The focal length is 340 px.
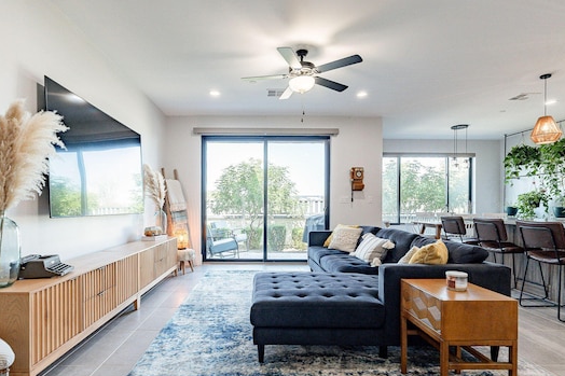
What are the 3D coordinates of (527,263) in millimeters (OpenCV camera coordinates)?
(3014, 935, 4182)

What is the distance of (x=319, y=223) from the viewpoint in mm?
6363

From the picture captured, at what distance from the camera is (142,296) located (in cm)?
405

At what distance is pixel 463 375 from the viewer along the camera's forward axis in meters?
2.18

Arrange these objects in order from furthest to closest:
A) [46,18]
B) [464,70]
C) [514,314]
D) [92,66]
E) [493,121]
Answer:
1. [493,121]
2. [464,70]
3. [92,66]
4. [46,18]
5. [514,314]

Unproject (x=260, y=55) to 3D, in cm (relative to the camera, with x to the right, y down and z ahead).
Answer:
(-24, -141, 367)

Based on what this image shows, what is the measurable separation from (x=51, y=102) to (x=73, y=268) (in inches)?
49.6

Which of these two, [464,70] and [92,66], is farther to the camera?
[464,70]

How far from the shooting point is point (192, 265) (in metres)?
5.60

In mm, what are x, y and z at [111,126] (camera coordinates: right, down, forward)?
(-1769, -631, 3486)

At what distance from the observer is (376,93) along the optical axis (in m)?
4.94

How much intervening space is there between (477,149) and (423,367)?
745 cm

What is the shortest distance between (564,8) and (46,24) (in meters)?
4.10

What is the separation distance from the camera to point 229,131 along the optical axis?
6177 millimetres

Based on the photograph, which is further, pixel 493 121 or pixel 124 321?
pixel 493 121

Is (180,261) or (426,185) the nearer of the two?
(180,261)

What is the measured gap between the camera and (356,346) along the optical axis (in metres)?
2.58

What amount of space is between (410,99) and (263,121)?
248cm

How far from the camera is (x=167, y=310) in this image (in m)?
3.46

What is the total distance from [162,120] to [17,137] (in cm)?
418

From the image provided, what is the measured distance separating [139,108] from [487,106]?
5.38 m

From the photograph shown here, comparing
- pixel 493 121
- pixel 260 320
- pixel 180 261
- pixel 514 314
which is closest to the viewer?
pixel 514 314

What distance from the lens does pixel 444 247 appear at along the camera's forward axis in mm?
2584
